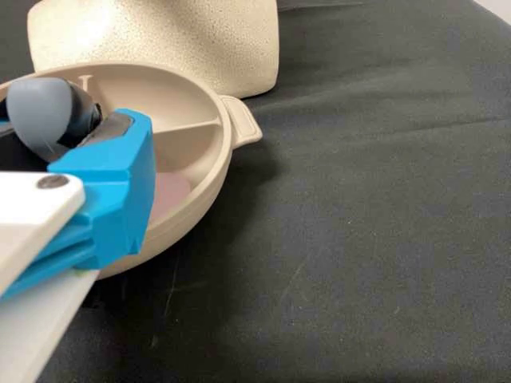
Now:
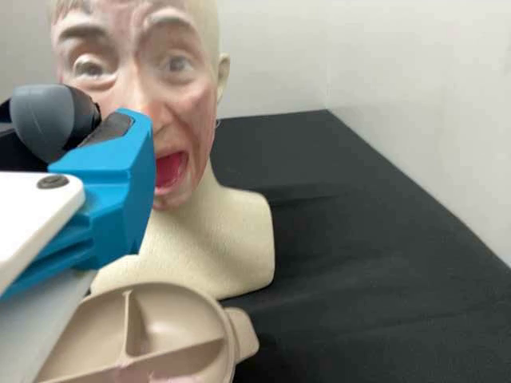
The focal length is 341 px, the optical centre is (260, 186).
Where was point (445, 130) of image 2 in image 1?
out of view
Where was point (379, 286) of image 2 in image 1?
[404, 93]
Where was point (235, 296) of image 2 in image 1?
hidden
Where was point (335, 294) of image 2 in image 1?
[350, 101]
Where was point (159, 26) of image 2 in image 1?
out of view
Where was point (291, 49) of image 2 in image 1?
out of view
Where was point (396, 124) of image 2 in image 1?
out of view
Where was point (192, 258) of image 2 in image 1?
[173, 45]
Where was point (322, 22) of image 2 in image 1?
out of view
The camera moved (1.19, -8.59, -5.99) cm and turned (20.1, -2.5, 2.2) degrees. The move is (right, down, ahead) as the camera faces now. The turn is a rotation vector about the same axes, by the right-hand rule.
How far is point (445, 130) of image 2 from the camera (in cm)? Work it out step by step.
Match in image 1: out of view, so can't triangulate
Depth ~ 48.3 cm
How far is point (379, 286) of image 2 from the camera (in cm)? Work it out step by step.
Match in image 1: (404, 93)
Lens distortion: small
Without the rotation = (404, 93) rotated by (-20.1, 2.5, -2.2) degrees = (415, 209)
Shift in y = 209 - 286 = -77 px
Pixels from centre = 209 - 186 = 23 px
Depth = (focal length * move down - pixels from centre * move ahead) / shift = (341 * (-8.59) - 23 * (-5.99)) / (-77) = (-2929.19 - (-137.77)) / (-77) = -2791.42 / (-77) = 36.3 cm
